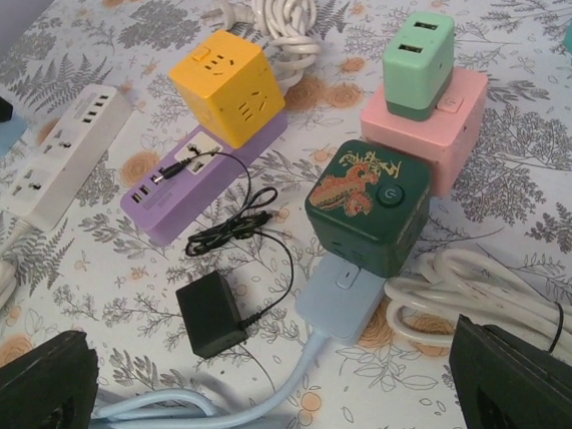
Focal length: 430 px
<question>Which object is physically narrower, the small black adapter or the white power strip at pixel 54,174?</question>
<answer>the small black adapter</answer>
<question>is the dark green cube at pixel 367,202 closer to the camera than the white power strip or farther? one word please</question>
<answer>closer</answer>
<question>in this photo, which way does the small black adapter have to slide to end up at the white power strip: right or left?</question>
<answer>left</answer>
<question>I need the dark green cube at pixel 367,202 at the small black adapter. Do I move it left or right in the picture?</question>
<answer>left</answer>
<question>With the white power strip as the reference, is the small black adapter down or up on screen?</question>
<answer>down</answer>
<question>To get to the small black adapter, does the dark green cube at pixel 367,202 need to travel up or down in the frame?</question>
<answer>down</answer>
